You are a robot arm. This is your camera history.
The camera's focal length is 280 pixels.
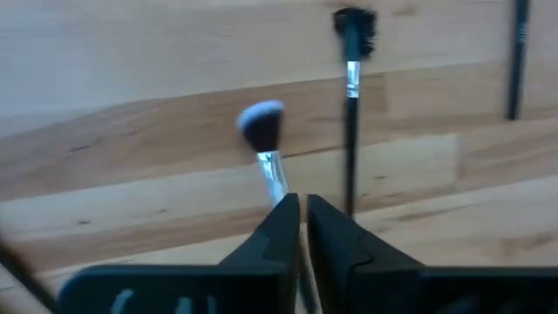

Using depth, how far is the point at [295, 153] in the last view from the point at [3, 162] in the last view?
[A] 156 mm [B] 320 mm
[A] 156 mm
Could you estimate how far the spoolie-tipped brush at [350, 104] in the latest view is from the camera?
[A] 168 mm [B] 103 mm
[A] 168 mm
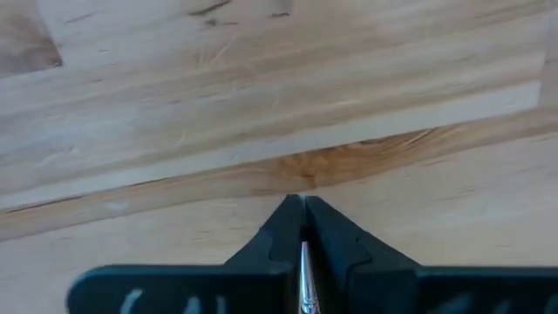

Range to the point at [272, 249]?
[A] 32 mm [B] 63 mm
[B] 63 mm
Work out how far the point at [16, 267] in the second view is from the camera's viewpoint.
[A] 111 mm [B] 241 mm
[A] 111 mm
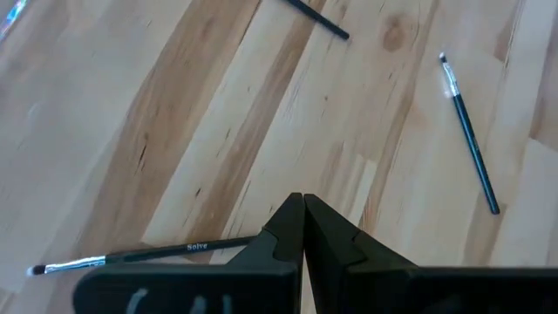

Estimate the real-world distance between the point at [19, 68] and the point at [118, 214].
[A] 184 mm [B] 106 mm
[B] 106 mm
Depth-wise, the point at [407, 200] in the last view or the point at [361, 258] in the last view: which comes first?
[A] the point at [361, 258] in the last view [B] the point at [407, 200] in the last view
[A] the point at [361, 258] in the last view
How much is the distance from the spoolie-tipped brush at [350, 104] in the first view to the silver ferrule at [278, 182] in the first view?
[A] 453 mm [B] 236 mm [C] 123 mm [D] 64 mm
[D] 64 mm
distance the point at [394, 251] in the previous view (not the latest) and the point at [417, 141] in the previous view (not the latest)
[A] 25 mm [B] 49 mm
[B] 49 mm
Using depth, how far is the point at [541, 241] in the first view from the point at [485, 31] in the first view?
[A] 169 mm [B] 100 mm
[A] 169 mm
